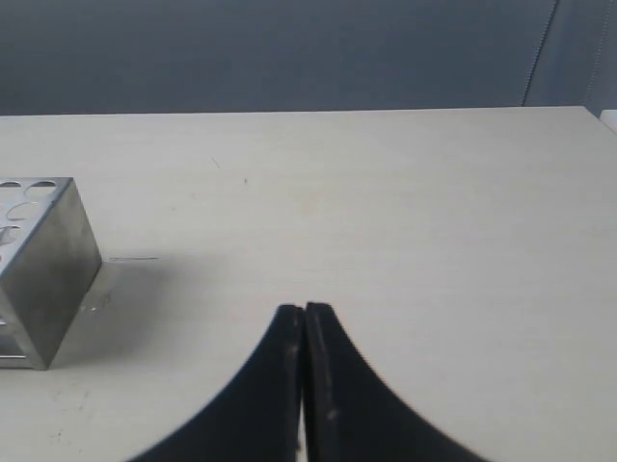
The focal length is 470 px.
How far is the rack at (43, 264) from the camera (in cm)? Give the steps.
Real span ≈ 13.1 cm
Edges: (51, 177), (51, 364)
Span in pixels = 364 − 177 = 187 px
Distance from the camera = focal length × real span / span in pixels = 470 × 13.1 / 187 = 32.9 cm
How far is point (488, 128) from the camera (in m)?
0.59
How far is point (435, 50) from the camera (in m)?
0.83
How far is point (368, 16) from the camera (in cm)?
79.7
